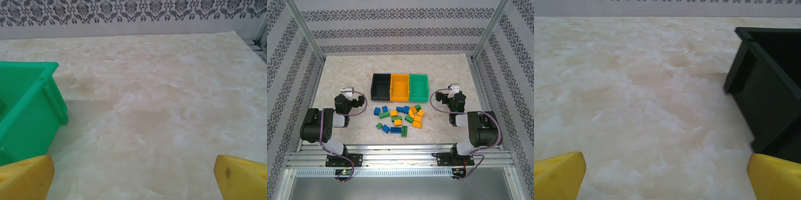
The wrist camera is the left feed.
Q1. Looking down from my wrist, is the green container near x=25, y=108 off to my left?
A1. Yep.

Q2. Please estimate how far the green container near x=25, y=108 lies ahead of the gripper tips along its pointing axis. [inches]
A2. 2.5

